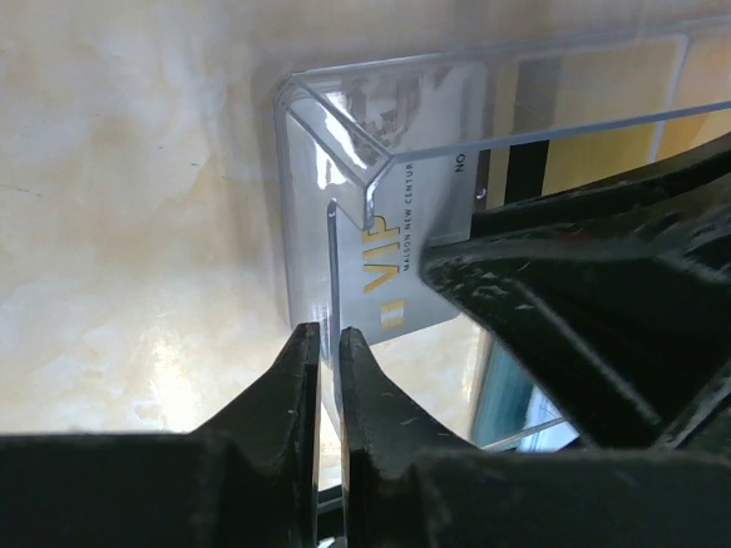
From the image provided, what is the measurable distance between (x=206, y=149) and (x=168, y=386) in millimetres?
82

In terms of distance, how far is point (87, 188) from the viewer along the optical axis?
0.130 meters

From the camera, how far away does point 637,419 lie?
5.04 inches

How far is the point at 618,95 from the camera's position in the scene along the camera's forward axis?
18.7 centimetres

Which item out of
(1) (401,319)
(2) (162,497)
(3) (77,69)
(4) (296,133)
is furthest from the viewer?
(1) (401,319)

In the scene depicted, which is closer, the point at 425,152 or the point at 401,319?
the point at 425,152

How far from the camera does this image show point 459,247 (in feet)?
0.507

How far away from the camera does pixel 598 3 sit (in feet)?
0.539

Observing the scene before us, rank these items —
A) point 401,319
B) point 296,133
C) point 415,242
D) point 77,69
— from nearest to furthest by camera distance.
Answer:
point 77,69 < point 296,133 < point 415,242 < point 401,319

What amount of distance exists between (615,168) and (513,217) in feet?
0.234

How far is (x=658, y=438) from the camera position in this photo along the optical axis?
0.123 meters

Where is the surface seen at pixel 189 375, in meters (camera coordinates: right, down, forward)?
(-0.058, 0.034, 0.176)

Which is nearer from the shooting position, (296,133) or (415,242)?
(296,133)

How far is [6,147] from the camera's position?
0.386 feet

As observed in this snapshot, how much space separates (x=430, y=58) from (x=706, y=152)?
7.1 cm

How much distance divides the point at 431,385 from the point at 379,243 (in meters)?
0.093

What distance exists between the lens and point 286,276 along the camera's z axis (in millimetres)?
171

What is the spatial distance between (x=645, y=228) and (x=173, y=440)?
10.7 cm

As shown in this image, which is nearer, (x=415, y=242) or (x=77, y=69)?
(x=77, y=69)

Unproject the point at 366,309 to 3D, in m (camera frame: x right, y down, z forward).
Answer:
(0.000, 0.011, 0.176)

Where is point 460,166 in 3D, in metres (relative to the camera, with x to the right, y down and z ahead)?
(0.028, -0.032, 0.161)

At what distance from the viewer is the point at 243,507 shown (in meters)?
0.036

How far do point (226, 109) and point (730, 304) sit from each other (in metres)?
0.119
